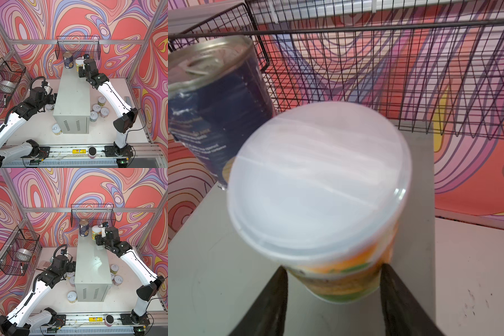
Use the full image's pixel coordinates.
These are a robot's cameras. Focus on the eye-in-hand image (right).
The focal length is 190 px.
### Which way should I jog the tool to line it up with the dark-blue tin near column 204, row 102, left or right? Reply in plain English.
The lateral correction needed for the dark-blue tin near column 204, row 102 is to the left.

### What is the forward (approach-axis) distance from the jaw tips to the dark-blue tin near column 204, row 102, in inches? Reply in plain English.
In the gripper's forward direction, the gap from the tips to the dark-blue tin near column 204, row 102 measures 2.0 in.

